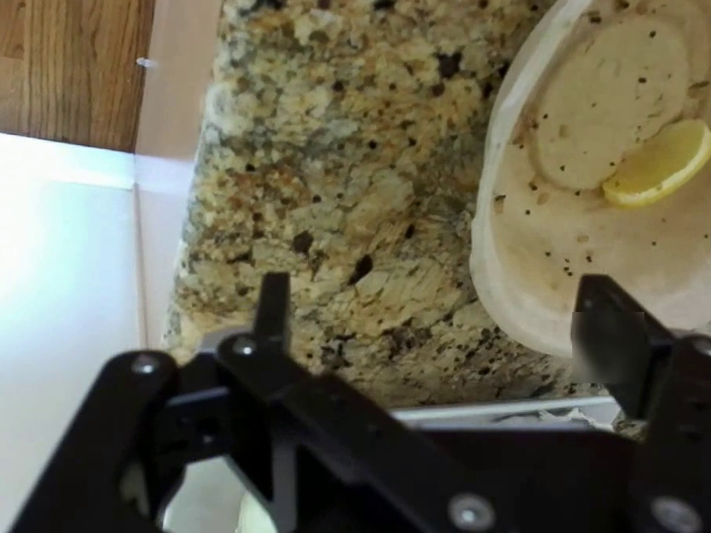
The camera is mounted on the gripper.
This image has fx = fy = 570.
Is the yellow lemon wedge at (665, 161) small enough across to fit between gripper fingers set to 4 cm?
yes
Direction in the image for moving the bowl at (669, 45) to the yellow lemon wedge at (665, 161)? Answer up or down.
down
